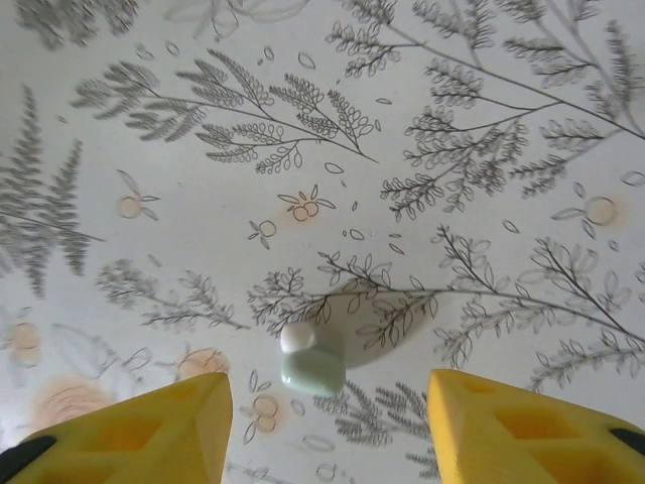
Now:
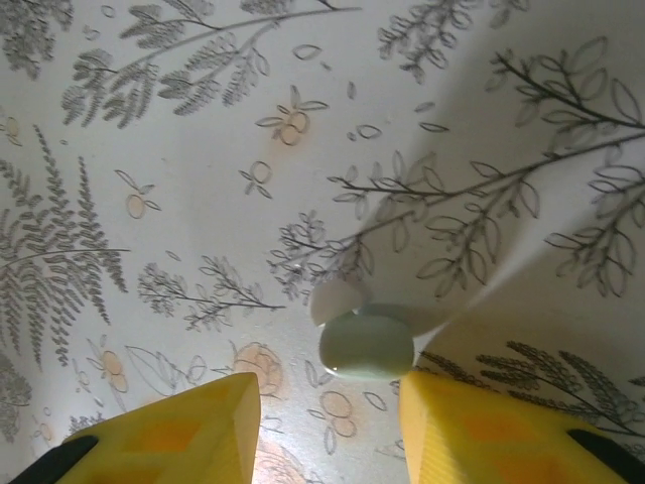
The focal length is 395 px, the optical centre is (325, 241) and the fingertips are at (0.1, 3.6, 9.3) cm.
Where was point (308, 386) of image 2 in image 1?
[247, 390]
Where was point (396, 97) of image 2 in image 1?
[381, 222]
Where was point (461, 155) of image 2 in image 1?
[406, 270]
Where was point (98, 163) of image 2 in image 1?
[98, 155]
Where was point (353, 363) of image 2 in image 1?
[305, 380]
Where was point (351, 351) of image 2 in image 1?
[308, 372]
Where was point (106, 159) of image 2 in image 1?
[111, 156]
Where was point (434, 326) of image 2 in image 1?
[358, 365]
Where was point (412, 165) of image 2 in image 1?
[376, 265]
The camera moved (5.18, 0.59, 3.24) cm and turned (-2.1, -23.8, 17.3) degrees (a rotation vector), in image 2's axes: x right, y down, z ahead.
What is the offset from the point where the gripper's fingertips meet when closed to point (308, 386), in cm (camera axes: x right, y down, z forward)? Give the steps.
In image 1: (247, 390)
Lens distortion: small
With the camera's turn undone = (247, 390) rotated by (2.1, 23.8, -17.3) degrees = (458, 369)
Shift in x = 458 − 308 = 150 px
Pixels from centre = 458 − 325 = 133 px
Depth = (focal length × move right − pixels from centre × move ahead) ÷ shift = (395 × 5.18 − 133 × 3.24) ÷ 150 = (2046.1 − 430.92) ÷ 150 = 1615.18 ÷ 150 = 10.8 cm
Right of the camera = (x − centre x) × depth ÷ focal length = (308 − 325) × 10.8 ÷ 395 = -0.5 cm
Down from the camera = (y − centre y) × depth ÷ focal length = (386 − 241) × 10.8 ÷ 395 = 4.0 cm
Offset = (right, down, depth) − fingertips = (-0.5, 4.0, 10.8) − (0.1, 3.6, 9.3) = (-0.6, 0.4, 1.5) cm
Between the fingers? maybe
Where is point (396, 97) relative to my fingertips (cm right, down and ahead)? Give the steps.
In image 1: (381, 222)
Lens distortion: small
With the camera's turn undone = (381, 222) rotated by (2.1, 23.8, -17.3) degrees = (555, 157)
Shift in x = 555 − 396 = 159 px
Pixels from centre = 555 − 325 = 230 px
Depth = (focal length × move right − pixels from centre × move ahead) ÷ shift = (395 × 5.18 − 230 × 3.24) ÷ 159 = (2046.1 − 745.2) ÷ 159 = 1300.9 ÷ 159 = 8.2 cm
Right of the camera = (x − centre x) × depth ÷ focal length = (396 − 325) × 8.2 ÷ 395 = 1.5 cm
Down from the camera = (y − centre y) × depth ÷ focal length = (97 − 241) × 8.2 ÷ 395 = -3.0 cm
Offset = (right, down, depth) − fingertips = (1.5, -3.0, 8.2) − (0.1, 3.6, 9.3) = (1.4, -6.6, -1.1) cm
Between the fingers? no
